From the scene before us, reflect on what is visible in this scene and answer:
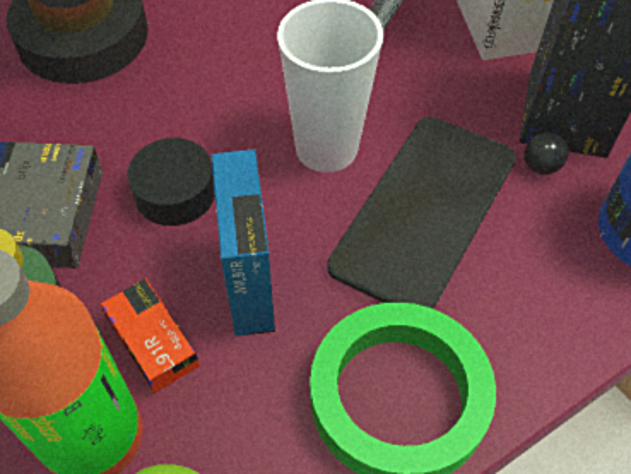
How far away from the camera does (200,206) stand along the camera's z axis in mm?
535

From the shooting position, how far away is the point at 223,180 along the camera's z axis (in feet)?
1.45

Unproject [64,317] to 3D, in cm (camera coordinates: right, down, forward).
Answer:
(-11.2, 3.6, 33.7)

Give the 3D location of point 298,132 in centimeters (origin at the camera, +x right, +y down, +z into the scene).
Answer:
(-1.2, -7.2, 54.1)

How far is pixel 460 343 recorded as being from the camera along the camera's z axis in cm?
46.4

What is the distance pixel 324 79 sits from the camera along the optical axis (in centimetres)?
47.8

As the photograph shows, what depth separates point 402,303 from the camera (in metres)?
0.48

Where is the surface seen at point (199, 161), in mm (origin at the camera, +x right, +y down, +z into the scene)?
(-81, -53, 538)

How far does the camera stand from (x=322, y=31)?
0.52 m

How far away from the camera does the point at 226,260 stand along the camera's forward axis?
0.42 metres

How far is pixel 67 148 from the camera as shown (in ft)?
1.77

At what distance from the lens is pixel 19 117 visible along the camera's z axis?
1.955 feet
